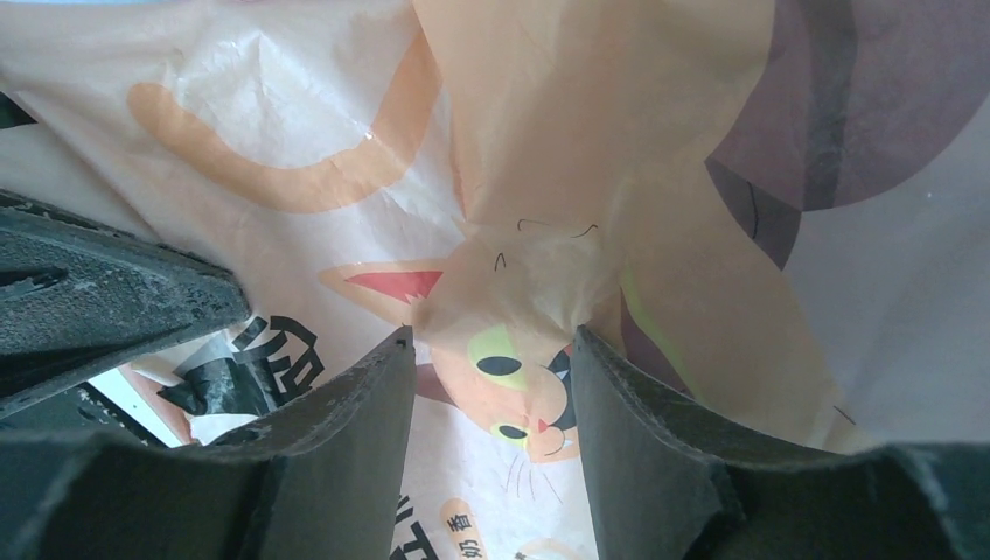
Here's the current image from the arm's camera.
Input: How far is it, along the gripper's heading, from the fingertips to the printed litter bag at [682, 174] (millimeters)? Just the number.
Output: 8
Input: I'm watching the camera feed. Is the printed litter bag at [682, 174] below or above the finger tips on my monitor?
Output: above
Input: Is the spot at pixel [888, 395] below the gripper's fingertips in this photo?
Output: yes
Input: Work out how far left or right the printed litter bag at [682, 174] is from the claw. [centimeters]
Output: right: 4.3
